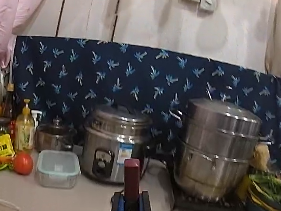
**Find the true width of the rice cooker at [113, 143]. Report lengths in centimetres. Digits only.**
22.5

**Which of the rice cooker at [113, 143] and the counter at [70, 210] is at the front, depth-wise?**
counter

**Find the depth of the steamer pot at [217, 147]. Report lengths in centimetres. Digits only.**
73.1

